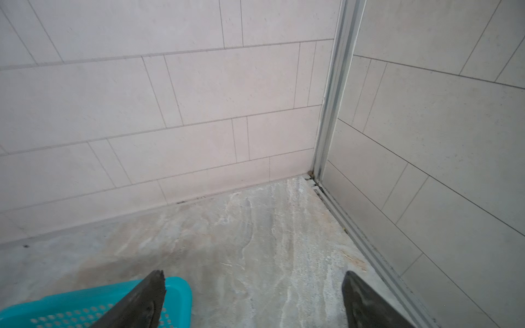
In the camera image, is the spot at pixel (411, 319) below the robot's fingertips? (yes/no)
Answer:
Yes
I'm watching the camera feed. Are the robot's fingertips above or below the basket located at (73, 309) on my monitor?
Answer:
Above
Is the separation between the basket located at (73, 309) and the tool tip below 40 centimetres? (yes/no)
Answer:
Yes
